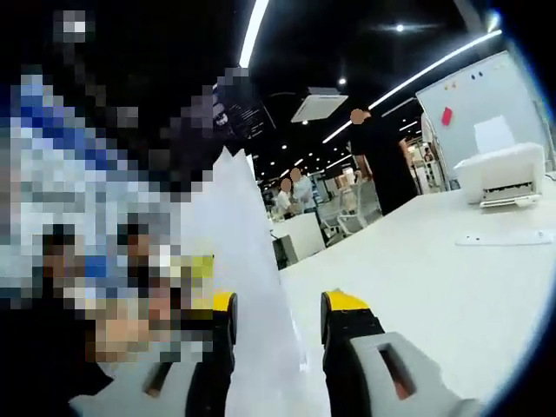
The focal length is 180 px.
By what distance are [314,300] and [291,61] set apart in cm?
279.5

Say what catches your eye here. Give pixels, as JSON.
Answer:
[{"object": "white table", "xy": [434, 287]}, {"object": "white printer", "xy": [504, 174]}, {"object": "flat sheet", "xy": [493, 134]}, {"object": "whiteboard", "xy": [486, 104]}]

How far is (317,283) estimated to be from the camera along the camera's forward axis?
419 mm

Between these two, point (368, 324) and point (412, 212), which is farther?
point (412, 212)

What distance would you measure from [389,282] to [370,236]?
0.339 metres

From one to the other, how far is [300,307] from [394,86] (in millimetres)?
4416

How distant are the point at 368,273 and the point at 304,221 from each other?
1.763 meters

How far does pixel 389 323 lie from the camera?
18.9 centimetres

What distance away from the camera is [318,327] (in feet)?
0.828

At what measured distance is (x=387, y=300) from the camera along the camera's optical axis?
0.243m

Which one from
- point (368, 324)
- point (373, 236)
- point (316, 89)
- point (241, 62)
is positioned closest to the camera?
point (368, 324)

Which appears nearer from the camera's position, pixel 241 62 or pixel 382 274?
pixel 382 274

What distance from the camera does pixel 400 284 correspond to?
0.266 meters

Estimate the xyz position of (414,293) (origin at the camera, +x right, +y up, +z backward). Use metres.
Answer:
(0.227, -0.137, -0.219)

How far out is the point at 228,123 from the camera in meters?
0.720

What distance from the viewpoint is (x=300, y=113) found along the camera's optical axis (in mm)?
2978

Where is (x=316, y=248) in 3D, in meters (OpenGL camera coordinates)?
(0.444, -0.438, -2.078)

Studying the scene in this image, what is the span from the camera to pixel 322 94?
100.09 inches
